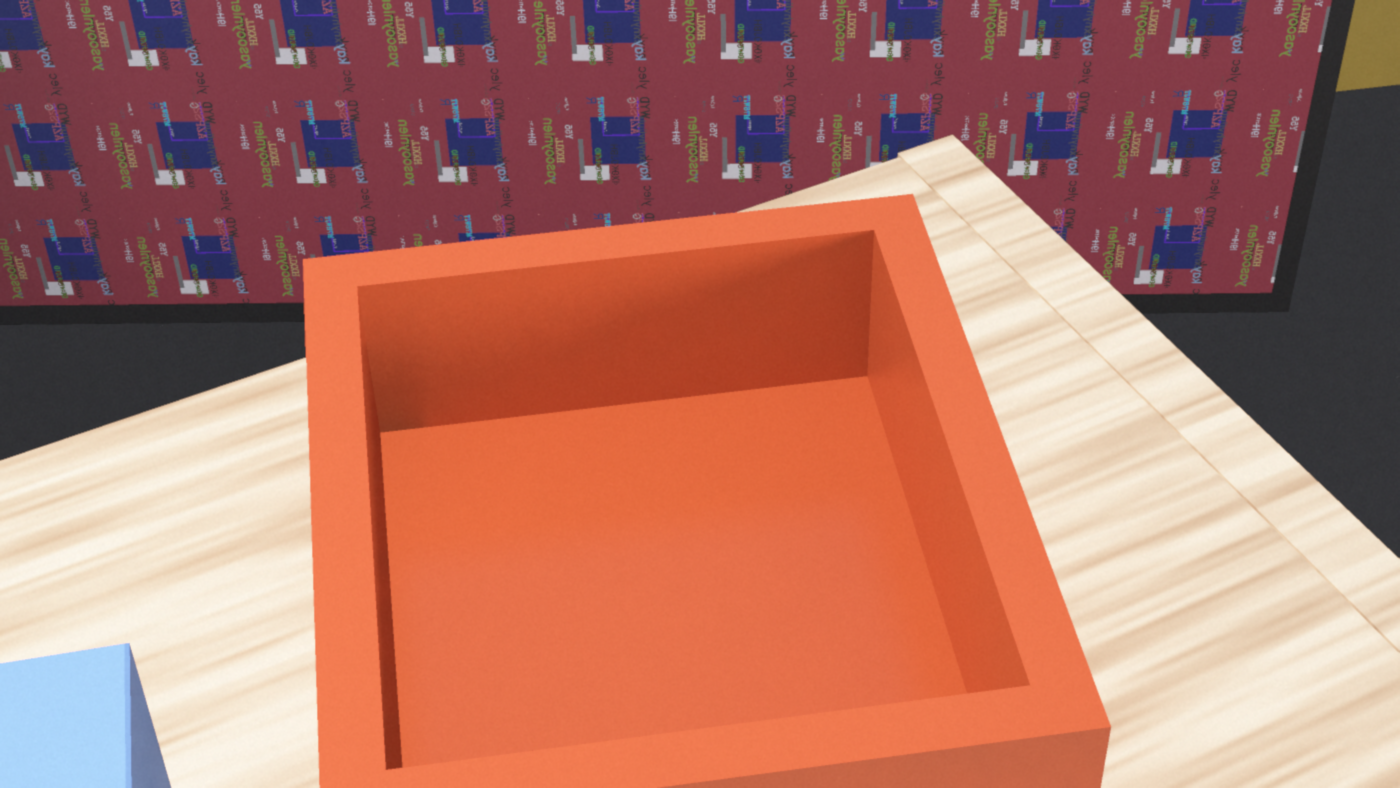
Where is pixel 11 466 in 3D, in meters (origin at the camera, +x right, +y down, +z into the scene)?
(-0.096, 0.010, 0.306)

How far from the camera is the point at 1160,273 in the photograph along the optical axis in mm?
909

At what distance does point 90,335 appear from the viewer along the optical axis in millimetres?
1119

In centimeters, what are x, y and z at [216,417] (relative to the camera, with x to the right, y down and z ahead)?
(-6.9, 0.3, 31.3)

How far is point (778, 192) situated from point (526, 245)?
59.4 centimetres

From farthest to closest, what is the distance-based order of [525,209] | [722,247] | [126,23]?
[525,209]
[126,23]
[722,247]

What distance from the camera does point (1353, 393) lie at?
107.0cm

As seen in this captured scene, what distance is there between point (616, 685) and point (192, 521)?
67mm

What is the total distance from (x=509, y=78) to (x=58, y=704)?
0.638 meters

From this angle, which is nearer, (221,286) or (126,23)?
(126,23)

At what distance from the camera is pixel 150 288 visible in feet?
3.008

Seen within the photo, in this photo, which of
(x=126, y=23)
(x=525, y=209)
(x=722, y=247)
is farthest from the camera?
(x=525, y=209)

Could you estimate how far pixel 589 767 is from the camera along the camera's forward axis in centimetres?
22.9

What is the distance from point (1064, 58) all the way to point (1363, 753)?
0.601 meters

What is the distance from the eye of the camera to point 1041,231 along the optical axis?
340mm

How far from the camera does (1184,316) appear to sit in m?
1.115

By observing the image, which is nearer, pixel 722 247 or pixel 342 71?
pixel 722 247

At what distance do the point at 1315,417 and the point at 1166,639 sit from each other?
2.673 ft

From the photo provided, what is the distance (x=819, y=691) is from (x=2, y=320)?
0.732 m

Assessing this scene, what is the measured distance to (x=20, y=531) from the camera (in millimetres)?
297

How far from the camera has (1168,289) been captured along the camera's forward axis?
3.000 feet

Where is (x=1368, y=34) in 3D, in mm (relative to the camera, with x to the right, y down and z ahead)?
(491, -264, 1613)
